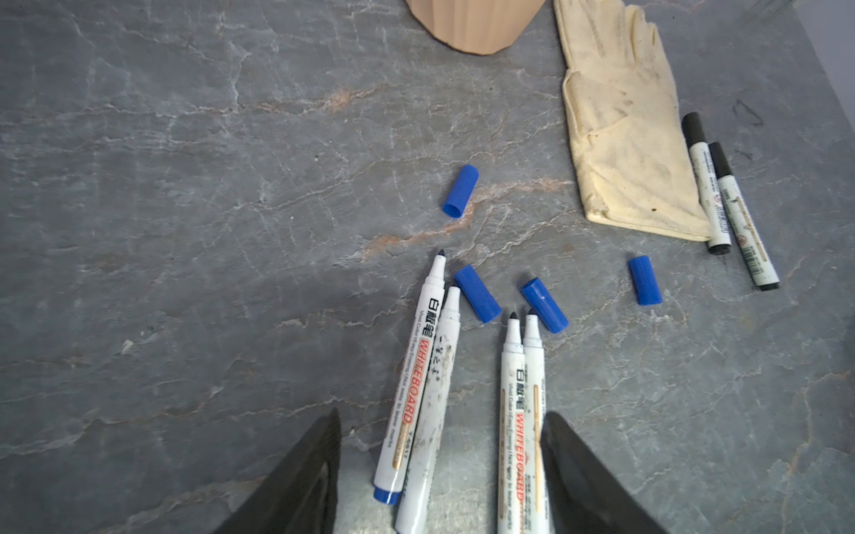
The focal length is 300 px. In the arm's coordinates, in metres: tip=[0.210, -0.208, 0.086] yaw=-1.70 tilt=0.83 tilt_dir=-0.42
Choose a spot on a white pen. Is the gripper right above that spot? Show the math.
White pen: pixel (411, 518)
Spot straight below the gripper: (392, 410)
Gap right in the image: about 0.010 m
Gap up in the image: about -0.044 m
Image right, in the arm's axes = (cos(yaw), sin(yaw)) = (cos(-1.70), sin(-1.70)) = (-0.129, -0.992)
Image up, in the arm's axes = (-sin(yaw), cos(yaw)) = (0.992, -0.129)
Move = gap right * image right + gap up * image up = 0.010 * (-0.129, -0.992) + (-0.044) * (0.992, -0.129) = (-0.045, -0.004) m
New position = tip + move = (0.210, -0.208) + (-0.045, -0.004) = (0.165, -0.212) m
Length of the move = sqrt((-0.045)^2 + (-0.004)^2) = 0.045 m
Lined up (within 0.02 m)? 0.045 >= 0.02, so no
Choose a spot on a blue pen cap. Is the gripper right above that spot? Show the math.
Blue pen cap: pixel (535, 292)
Spot straight below the gripper: (392, 410)
Gap right in the image: about 0.091 m
Gap up in the image: about 0.062 m
Image right, in the arm's axes = (cos(yaw), sin(yaw)) = (cos(-1.70), sin(-1.70)) = (-0.129, -0.992)
Image up, in the arm's axes = (-sin(yaw), cos(yaw)) = (0.992, -0.129)
Move = gap right * image right + gap up * image up = 0.091 * (-0.129, -0.992) + 0.062 * (0.992, -0.129) = (0.050, -0.098) m
New position = tip + move = (0.210, -0.208) + (0.050, -0.098) = (0.260, -0.306) m
Length of the move = sqrt(0.050^2 + (-0.098)^2) = 0.110 m
Lined up (within 0.02 m)? 0.110 >= 0.02, so no
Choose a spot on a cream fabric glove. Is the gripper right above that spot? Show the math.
Cream fabric glove: pixel (628, 143)
Spot straight below the gripper: (392, 410)
Gap right in the image: about 0.205 m
Gap up in the image: about 0.195 m
Image right, in the arm's axes = (cos(yaw), sin(yaw)) = (cos(-1.70), sin(-1.70)) = (-0.129, -0.992)
Image up, in the arm's axes = (-sin(yaw), cos(yaw)) = (0.992, -0.129)
Move = gap right * image right + gap up * image up = 0.205 * (-0.129, -0.992) + 0.195 * (0.992, -0.129) = (0.167, -0.229) m
New position = tip + move = (0.210, -0.208) + (0.167, -0.229) = (0.377, -0.437) m
Length of the move = sqrt(0.167^2 + (-0.229)^2) = 0.283 m
Lined up (within 0.02 m)? 0.283 >= 0.02, so no
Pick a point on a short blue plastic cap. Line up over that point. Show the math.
Short blue plastic cap: pixel (639, 264)
Spot straight below the gripper: (392, 410)
Gap right in the image: about 0.185 m
Gap up in the image: about 0.088 m
Image right, in the arm's axes = (cos(yaw), sin(yaw)) = (cos(-1.70), sin(-1.70)) = (-0.129, -0.992)
Image up, in the arm's axes = (-sin(yaw), cos(yaw)) = (0.992, -0.129)
Move = gap right * image right + gap up * image up = 0.185 * (-0.129, -0.992) + 0.088 * (0.992, -0.129) = (0.063, -0.195) m
New position = tip + move = (0.210, -0.208) + (0.063, -0.195) = (0.273, -0.403) m
Length of the move = sqrt(0.063^2 + (-0.195)^2) = 0.205 m
Lined up before the move (within 0.02 m)? 0.205 >= 0.02, so no
